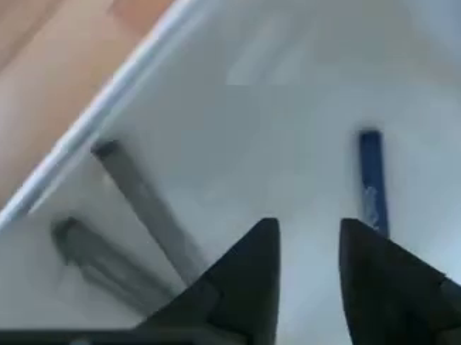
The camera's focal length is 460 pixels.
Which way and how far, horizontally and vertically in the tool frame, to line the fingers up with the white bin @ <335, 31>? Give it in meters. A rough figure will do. 0.01 m right, 0.04 m up.
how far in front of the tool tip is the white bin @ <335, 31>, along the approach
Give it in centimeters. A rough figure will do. Roughly 6 cm.
